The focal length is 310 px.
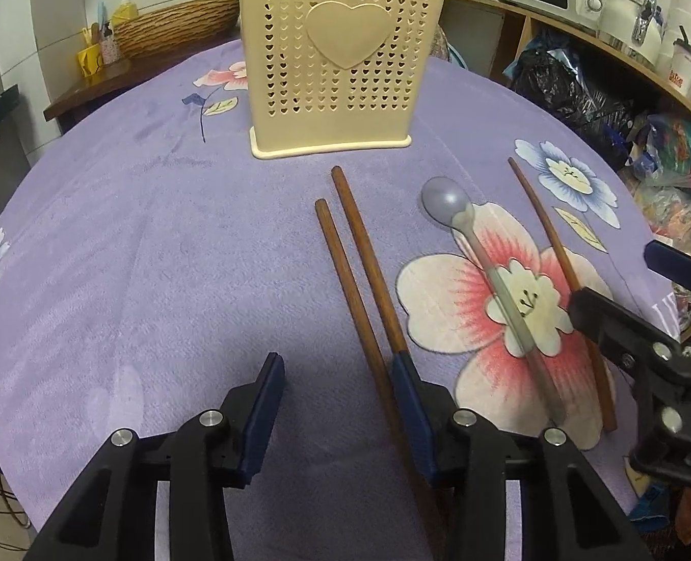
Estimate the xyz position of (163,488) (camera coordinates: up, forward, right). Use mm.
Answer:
(-86, 91, -74)

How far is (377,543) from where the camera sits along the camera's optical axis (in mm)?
86

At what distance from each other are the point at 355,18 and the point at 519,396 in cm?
23.2

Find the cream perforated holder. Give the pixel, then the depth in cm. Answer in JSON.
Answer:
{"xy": [332, 65], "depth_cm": 17.2}

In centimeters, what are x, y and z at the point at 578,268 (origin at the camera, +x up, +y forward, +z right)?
(0.8, 17.9, 16.8)

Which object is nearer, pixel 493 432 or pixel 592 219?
pixel 493 432

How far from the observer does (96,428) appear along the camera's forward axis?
95 millimetres

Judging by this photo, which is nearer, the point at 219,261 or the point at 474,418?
the point at 474,418

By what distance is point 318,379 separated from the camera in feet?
0.412

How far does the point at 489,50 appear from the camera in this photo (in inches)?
33.69

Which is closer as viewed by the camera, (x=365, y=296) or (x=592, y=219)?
(x=365, y=296)

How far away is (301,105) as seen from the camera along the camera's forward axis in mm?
193

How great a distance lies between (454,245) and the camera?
0.586 feet

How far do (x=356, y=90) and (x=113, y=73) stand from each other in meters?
0.813

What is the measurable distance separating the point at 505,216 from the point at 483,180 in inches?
1.73

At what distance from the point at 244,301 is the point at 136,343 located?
0.059m

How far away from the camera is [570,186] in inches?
9.80

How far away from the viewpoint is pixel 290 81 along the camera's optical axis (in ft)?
0.575

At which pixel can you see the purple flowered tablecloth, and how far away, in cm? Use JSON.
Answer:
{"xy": [133, 243], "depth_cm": 16.0}
